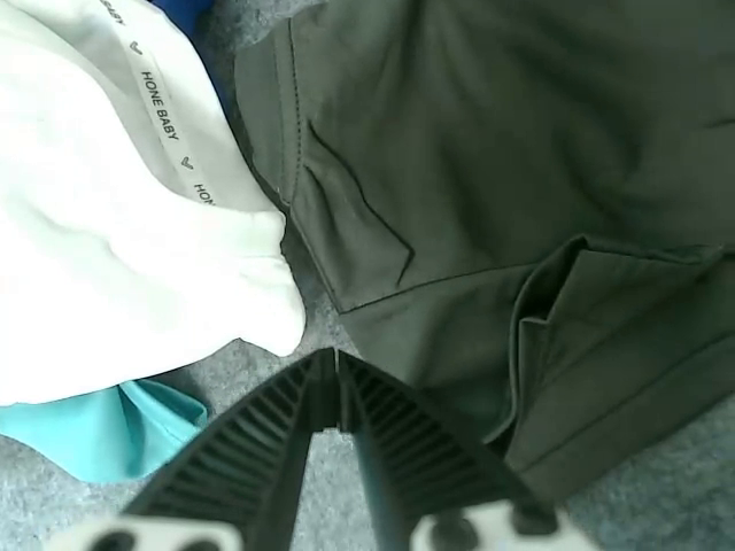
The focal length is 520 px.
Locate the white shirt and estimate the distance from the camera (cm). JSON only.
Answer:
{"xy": [102, 217], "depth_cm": 18.5}

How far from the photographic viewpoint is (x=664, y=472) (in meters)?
0.203

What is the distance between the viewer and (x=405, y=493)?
0.087m

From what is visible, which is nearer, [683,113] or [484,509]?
[484,509]

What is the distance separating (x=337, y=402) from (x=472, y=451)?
38mm

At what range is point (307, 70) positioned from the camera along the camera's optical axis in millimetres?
193

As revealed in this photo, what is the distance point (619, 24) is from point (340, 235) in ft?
0.431

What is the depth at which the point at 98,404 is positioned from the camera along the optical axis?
0.226 m

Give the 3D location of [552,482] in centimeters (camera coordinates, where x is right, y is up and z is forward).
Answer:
(7.5, -8.3, 20.9)

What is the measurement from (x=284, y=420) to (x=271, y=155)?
12.7 cm

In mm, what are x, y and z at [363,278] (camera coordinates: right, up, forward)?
(-1, -1, 210)

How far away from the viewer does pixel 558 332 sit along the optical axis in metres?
0.194

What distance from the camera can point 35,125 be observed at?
174 millimetres

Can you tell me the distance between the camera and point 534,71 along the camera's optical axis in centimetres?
20.1

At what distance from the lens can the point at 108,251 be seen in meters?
0.191

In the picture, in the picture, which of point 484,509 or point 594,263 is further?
point 594,263

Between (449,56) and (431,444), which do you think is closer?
(431,444)

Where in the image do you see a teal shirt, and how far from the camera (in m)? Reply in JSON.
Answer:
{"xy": [115, 436], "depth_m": 0.233}

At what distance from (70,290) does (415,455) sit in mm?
154
